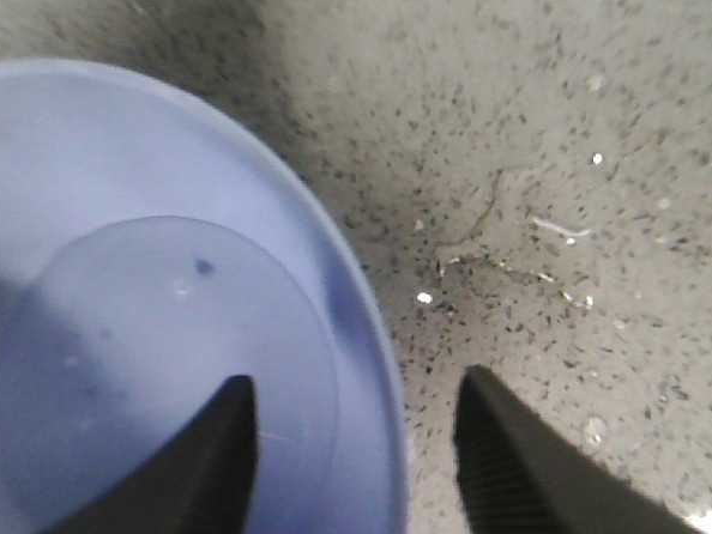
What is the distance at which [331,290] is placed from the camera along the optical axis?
0.15 meters

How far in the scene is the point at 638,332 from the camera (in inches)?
6.31

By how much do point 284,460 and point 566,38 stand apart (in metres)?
0.14

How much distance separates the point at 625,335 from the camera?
0.16 meters

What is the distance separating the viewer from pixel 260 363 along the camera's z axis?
0.17 meters

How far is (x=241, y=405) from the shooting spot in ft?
0.35

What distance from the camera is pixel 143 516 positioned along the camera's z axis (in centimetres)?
7.0

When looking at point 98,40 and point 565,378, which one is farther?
point 98,40

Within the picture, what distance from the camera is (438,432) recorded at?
168mm

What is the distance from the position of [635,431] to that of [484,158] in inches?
3.36

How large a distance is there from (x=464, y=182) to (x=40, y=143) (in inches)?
4.34

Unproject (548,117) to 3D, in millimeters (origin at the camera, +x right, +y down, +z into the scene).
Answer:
(55, -43, 168)

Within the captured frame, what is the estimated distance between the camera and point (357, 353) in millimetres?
148

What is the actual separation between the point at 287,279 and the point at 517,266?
6.5 cm

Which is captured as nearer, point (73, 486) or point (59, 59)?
point (73, 486)

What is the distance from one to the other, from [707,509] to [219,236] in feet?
0.49

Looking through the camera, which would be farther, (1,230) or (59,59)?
(59,59)

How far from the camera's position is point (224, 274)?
0.17 metres

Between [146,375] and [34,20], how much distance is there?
0.13 meters

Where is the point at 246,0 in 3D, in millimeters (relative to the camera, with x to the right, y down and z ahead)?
(-35, -85, 186)

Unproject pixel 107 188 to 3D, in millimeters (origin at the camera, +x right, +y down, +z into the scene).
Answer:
(-67, -21, 158)
